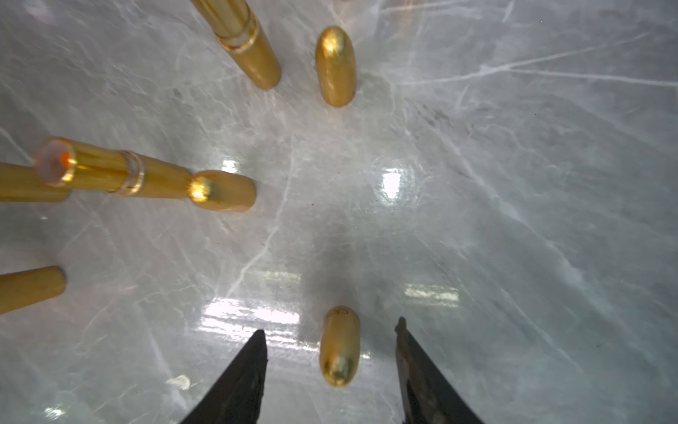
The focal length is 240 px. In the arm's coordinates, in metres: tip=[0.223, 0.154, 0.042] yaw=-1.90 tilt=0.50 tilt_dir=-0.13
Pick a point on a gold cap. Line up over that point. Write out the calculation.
Gold cap: pixel (339, 349)
Spot straight below the gripper: (334, 335)
Gap right in the image ≈ 0.003 m
Gap up in the image ≈ -0.003 m
Image right, in the arm's axes = (cos(yaw), sin(yaw)) = (cos(-1.90), sin(-1.90)) = (-0.323, -0.946)
Image up, in the arm's axes = (-sin(yaw), cos(yaw)) = (0.946, -0.323)
Move = gap right * image right + gap up * image up = 0.003 * (-0.323, -0.946) + (-0.003) * (0.946, -0.323) = (-0.004, -0.002) m
Target = tip + move = (0.223, 0.154) + (-0.004, -0.002) = (0.219, 0.152) m
Length of the move = sqrt((-0.004)^2 + (-0.002)^2) = 0.004 m
Lined up to begin with (within 0.02 m)? 0.004 < 0.02, so yes
